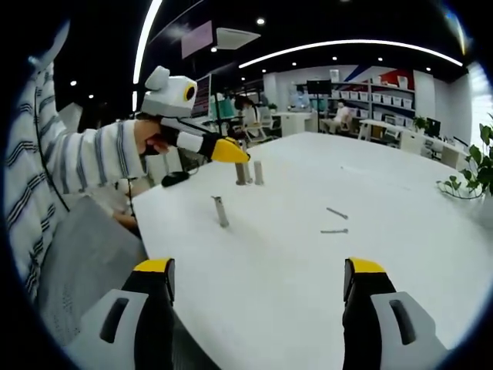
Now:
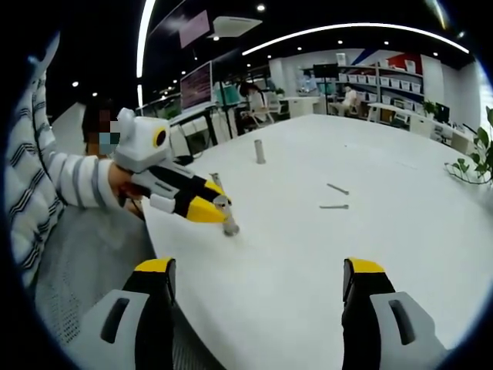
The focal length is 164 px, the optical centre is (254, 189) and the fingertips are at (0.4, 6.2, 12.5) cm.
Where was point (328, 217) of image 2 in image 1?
[327, 241]
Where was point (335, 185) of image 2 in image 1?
[334, 209]
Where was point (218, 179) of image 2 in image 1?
[220, 203]
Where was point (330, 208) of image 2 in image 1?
[330, 233]
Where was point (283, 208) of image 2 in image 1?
[284, 233]
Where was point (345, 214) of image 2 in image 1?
[344, 238]
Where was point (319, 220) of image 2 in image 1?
[319, 244]
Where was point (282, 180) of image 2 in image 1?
[282, 204]
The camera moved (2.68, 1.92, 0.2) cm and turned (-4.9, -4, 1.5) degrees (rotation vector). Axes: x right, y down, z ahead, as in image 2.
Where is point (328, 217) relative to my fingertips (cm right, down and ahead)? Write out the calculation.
Match in image 1: (327, 241)
Lens distortion: too large to triangulate
Estimated depth ≈ 24.2 cm
Right of the camera ≈ 11.9 cm
Down from the camera ≈ 4.6 cm
Offset = (right, down, depth) - fingertips = (11.9, 4.6, 24.2) - (0.4, 6.2, 12.5) = (11.5, -1.6, 11.7) cm
Is that point where the fingertips would close? no
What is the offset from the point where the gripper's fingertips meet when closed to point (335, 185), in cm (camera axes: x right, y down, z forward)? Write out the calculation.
Match in image 1: (334, 209)
Lens distortion: too large to triangulate
Estimated depth ≈ 30.9 cm
Right of the camera ≈ 16.8 cm
Down from the camera ≈ -0.8 cm
Offset = (right, down, depth) - fingertips = (16.8, -0.8, 30.9) - (0.4, 6.2, 12.5) = (16.4, -7.0, 18.4) cm
Is that point where the fingertips would close? no
